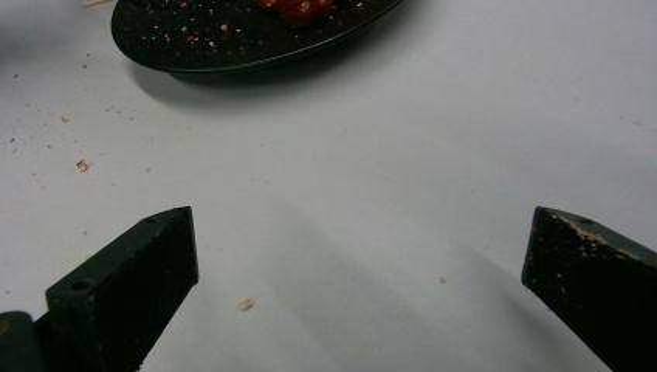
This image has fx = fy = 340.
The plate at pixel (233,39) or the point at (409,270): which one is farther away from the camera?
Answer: the plate at pixel (233,39)
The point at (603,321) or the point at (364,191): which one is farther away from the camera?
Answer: the point at (364,191)
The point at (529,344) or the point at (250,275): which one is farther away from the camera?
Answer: the point at (250,275)
